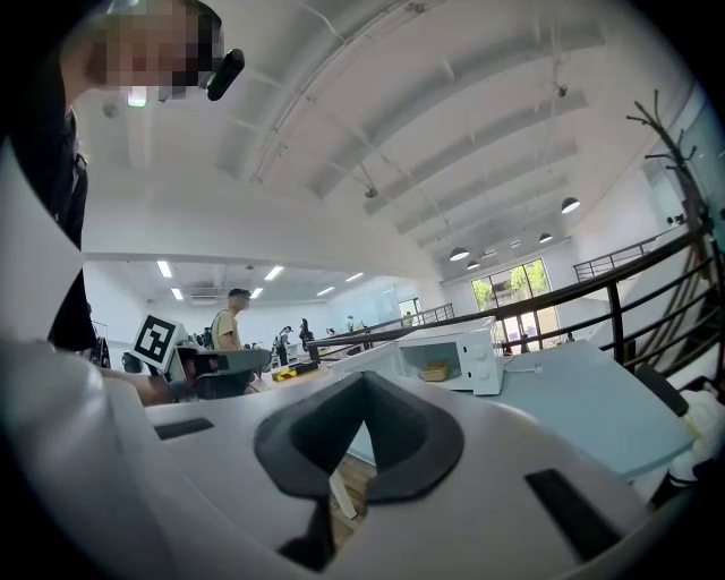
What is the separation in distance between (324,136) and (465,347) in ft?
9.530

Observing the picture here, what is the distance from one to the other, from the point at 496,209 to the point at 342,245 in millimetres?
4483

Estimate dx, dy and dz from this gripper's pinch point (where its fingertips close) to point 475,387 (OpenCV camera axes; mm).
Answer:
(415, 314, 406)

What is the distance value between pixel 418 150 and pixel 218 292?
6488 mm

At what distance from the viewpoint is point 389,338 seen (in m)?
1.334

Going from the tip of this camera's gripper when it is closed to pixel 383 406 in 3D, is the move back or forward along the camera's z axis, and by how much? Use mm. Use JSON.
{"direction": "back", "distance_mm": 23}

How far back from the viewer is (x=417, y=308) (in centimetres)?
521.7

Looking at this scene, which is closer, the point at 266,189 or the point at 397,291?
the point at 266,189

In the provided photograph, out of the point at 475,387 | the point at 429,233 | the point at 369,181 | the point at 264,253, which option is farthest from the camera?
the point at 429,233

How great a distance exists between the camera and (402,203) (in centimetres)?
382.2

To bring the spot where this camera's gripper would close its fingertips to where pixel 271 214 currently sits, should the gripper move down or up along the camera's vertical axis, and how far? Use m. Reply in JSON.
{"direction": "up", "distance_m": 1.185}

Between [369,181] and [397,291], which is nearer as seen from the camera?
[369,181]

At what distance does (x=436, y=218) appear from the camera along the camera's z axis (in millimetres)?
4322

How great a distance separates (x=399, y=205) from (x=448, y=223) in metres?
1.759

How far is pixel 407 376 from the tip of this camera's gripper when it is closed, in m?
0.835

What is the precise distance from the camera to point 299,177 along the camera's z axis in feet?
8.363

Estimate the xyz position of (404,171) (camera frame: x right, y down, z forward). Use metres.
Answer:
(0.766, -2.200, 2.813)

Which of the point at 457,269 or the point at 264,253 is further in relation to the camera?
the point at 457,269

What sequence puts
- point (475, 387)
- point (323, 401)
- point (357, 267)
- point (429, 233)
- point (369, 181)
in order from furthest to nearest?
point (429, 233) > point (357, 267) > point (369, 181) > point (475, 387) > point (323, 401)

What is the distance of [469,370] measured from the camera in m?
0.560

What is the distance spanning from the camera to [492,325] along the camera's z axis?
21.55 inches

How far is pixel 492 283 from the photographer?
15.938 ft

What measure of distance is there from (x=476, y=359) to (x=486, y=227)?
584.9cm

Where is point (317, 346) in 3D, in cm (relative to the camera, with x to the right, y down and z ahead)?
(-61.8, 76.8, 216.9)

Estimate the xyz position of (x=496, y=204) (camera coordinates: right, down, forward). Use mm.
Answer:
(3772, -2394, 3870)

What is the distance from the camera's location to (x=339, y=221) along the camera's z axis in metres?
3.331

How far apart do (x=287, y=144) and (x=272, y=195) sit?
907 millimetres
